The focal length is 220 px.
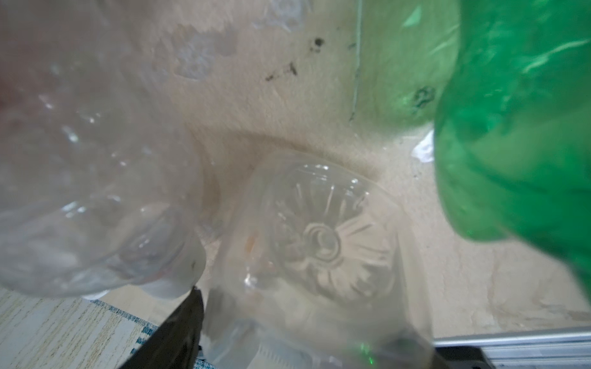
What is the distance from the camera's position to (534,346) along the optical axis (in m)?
0.182

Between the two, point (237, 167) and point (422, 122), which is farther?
point (237, 167)

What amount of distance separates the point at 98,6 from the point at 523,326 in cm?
28.0

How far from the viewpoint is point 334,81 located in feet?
0.233

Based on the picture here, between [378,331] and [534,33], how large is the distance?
0.095 metres

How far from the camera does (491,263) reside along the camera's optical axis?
122 millimetres

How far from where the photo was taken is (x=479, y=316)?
16.1 cm

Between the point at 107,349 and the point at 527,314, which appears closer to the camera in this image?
the point at 527,314

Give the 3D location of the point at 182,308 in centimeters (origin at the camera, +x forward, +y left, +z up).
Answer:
(7.9, 4.2, -4.3)

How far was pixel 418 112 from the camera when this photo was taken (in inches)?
2.95

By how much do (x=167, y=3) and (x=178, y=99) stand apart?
0.029 metres

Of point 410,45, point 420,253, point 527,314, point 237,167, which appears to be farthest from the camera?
point 527,314

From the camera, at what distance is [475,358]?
215 mm

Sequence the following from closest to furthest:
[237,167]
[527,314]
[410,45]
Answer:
[410,45] → [237,167] → [527,314]

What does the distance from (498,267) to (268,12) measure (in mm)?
158

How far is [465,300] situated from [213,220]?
0.554ft

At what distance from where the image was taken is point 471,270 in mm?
128

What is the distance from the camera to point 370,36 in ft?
0.204

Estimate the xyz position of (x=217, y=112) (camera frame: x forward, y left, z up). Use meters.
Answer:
(0.082, 0.031, 0.027)

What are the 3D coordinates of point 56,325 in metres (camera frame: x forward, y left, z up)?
(0.266, 0.310, -0.172)

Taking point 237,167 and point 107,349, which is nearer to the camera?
point 237,167

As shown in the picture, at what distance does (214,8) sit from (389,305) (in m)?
0.113

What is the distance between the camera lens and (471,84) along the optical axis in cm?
6.6
